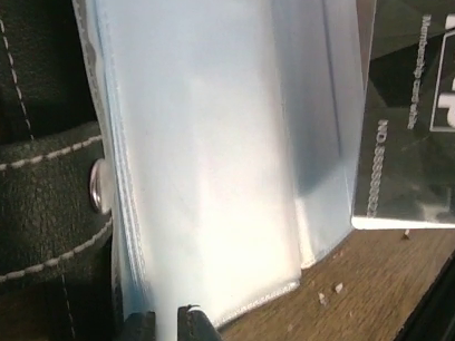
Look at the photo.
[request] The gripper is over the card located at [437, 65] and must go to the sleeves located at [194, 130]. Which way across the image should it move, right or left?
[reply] left
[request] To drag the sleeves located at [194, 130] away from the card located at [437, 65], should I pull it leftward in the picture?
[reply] yes
